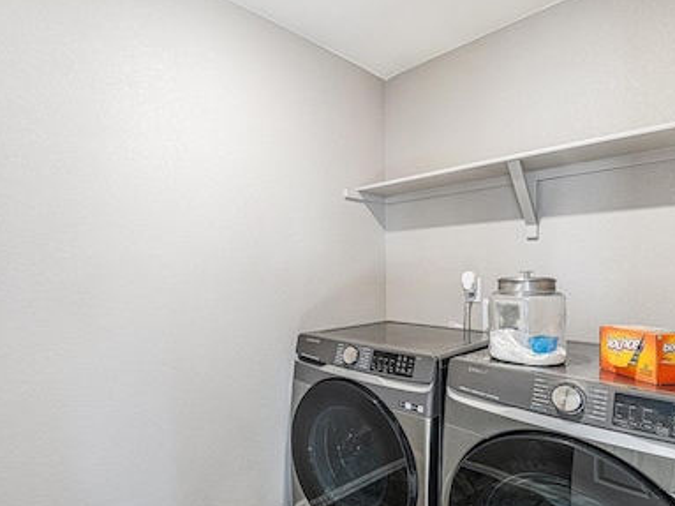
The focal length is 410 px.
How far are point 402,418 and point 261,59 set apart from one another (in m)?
1.62

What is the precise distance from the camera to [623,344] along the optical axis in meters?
1.11

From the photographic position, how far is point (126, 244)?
1.41 meters

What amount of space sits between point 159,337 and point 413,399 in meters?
0.94

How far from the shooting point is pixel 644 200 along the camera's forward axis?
65.4 inches

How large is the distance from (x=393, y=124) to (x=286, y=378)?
156cm

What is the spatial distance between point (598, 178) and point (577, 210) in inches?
5.4

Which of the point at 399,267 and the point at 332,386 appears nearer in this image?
the point at 332,386

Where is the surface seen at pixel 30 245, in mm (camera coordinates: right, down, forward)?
(-962, -17, 1200)

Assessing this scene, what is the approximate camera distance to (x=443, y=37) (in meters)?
2.13

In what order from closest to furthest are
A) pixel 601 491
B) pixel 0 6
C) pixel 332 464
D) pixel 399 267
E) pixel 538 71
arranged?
pixel 601 491
pixel 0 6
pixel 332 464
pixel 538 71
pixel 399 267

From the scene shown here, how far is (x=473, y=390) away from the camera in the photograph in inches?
46.9

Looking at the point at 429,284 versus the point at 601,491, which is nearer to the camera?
the point at 601,491

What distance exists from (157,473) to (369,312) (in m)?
1.32

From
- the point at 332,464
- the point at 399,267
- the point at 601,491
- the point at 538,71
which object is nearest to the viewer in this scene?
the point at 601,491

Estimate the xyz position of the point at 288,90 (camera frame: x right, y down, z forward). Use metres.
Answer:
(-0.25, -0.75, 1.99)

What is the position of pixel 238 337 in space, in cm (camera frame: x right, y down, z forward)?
(-44, 37, 171)

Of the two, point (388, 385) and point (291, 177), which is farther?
point (291, 177)

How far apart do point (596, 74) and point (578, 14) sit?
270 millimetres

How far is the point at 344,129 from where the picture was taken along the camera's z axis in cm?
226

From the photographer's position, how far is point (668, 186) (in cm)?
162

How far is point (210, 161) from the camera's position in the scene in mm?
1659

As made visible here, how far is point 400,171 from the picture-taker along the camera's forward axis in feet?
7.92
